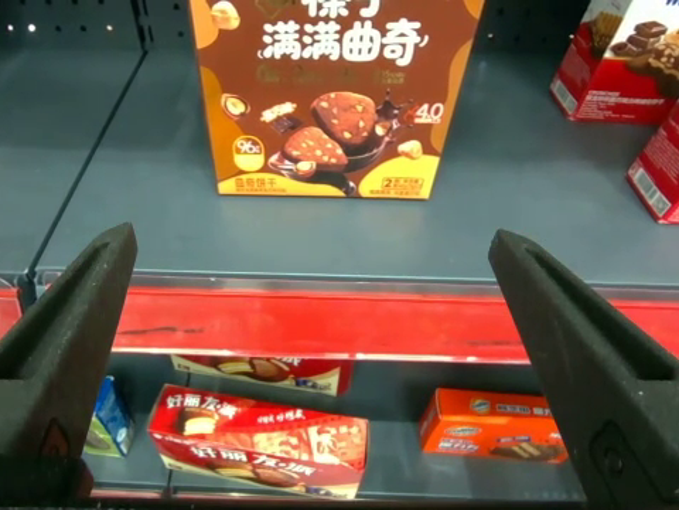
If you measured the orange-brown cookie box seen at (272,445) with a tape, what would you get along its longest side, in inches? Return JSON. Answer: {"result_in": 9.5}
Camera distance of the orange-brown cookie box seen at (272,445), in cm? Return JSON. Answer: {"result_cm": 50.8}
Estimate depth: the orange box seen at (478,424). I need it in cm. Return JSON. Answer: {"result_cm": 54.1}
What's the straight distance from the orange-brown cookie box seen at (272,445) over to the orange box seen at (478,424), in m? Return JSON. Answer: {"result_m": 0.244}
